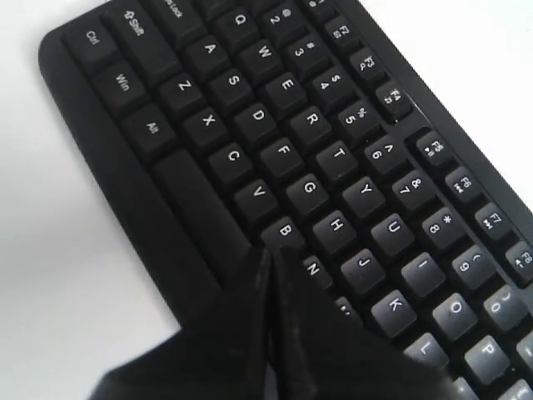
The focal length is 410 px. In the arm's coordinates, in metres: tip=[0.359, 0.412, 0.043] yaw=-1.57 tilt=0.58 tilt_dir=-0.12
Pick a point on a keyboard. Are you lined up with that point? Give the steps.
Keyboard: at (237, 125)
Where the gripper would land: (260, 292)
Offset right in the picture: about -0.010 m
Offset up in the picture: about 0.067 m
Picture right, in the arm's axes = (cos(yaw), sin(yaw)) = (cos(-1.57), sin(-1.57)) = (0.001, -1.000)
Picture up, in the arm's axes = (-sin(yaw), cos(yaw)) = (1.000, 0.001)
Move = offset right * picture right + offset up * picture up = -0.010 * (0.001, -1.000) + 0.067 * (1.000, 0.001) = (0.067, 0.010) m
Goal = tip + move = (0.359, 0.412) + (0.067, 0.010) = (0.426, 0.422) m
Distance to move = sqrt(0.067^2 + 0.010^2) = 0.068 m
Lined up (within 0.02 m)? 0.068 >= 0.02, so no
